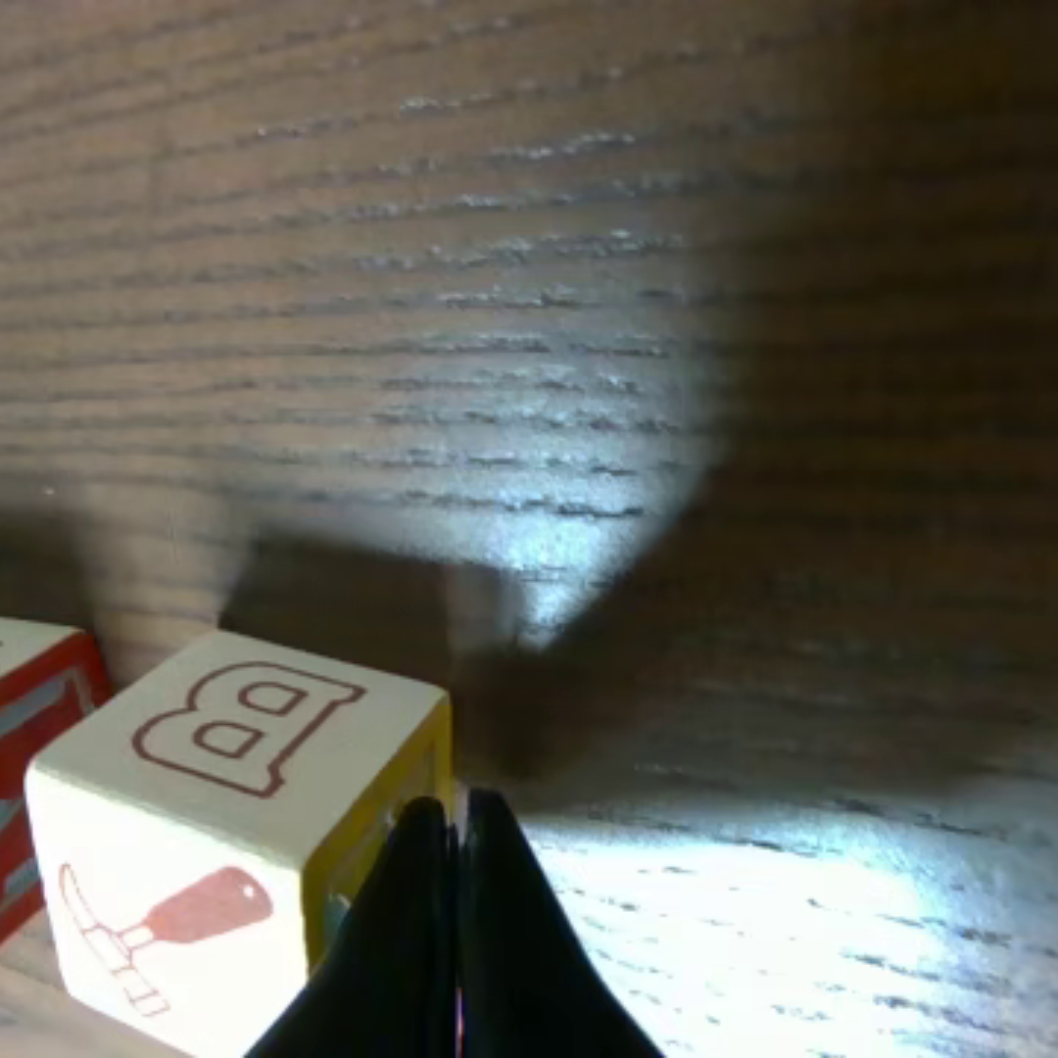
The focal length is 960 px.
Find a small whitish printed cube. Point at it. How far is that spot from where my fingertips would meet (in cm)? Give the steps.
Where the fingertips would meet: at (436, 875), depth ≈ 9.5 cm
Small whitish printed cube: at (221, 792), depth ≈ 8.5 cm
Ahead = object depth − fingertip depth = 8.5 − 9.5 = -1.0 cm
Right of the fingertips ≈ -1.9 cm
Down from the fingertips ≈ -1.1 cm
Straight-line distance = √(ahead² + right² + down²) = √((-1.0)² + (-1.9)² + (-1.1)²) = 2.4 cm
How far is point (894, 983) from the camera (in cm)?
8.8
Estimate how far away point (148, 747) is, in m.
0.091
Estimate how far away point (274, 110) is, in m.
0.084
